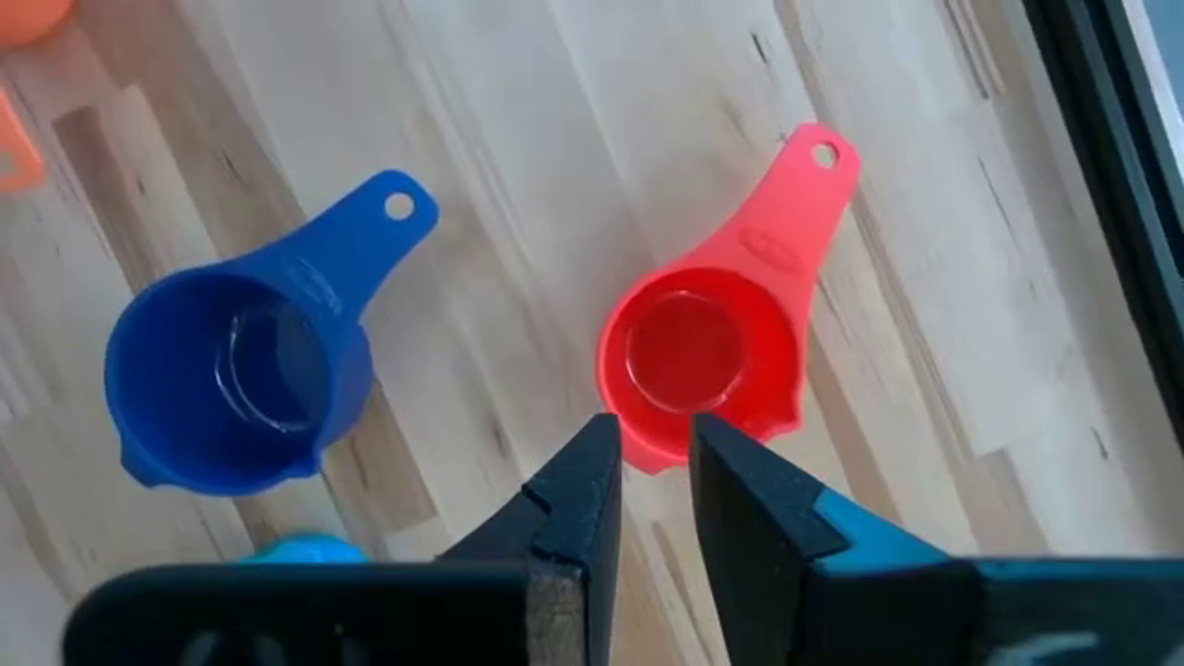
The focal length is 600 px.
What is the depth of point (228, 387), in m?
0.265
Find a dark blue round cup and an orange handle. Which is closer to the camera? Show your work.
Dark blue round cup: pixel (241, 372), depth ~ 26.7 cm
Orange handle: pixel (23, 167), depth ~ 23.2 cm
Comparison: 23.2 < 26.7
Closer: orange handle
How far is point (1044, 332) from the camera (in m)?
0.261
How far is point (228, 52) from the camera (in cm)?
25.9
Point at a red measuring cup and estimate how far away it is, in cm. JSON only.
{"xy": [705, 330], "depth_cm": 26.3}
